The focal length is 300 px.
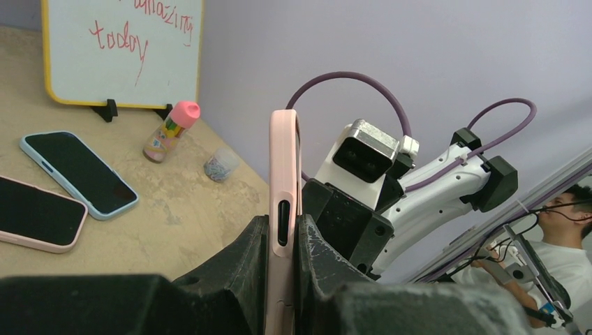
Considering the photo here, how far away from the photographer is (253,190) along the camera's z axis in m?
0.740

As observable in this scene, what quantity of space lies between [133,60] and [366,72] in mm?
502

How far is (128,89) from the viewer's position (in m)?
0.563

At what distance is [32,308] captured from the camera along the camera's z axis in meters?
0.031

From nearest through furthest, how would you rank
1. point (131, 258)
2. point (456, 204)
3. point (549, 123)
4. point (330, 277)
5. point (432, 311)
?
point (432, 311) < point (330, 277) < point (131, 258) < point (456, 204) < point (549, 123)

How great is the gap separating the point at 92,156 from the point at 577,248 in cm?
162.7

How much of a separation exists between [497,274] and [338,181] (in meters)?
0.833

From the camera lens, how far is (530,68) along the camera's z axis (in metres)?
0.650

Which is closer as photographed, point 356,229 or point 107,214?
point 356,229

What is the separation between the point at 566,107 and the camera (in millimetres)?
657

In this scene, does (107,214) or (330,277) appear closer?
(330,277)

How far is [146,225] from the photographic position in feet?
1.443

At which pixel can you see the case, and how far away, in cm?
(283, 167), 13.0 cm

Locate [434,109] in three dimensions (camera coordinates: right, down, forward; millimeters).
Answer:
(320, -146, 712)

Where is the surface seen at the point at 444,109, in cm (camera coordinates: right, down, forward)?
(34.1, -14.4, 70.8)

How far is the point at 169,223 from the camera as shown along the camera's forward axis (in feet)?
1.554

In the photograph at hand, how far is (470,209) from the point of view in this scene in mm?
461

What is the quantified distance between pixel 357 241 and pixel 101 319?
0.218 m
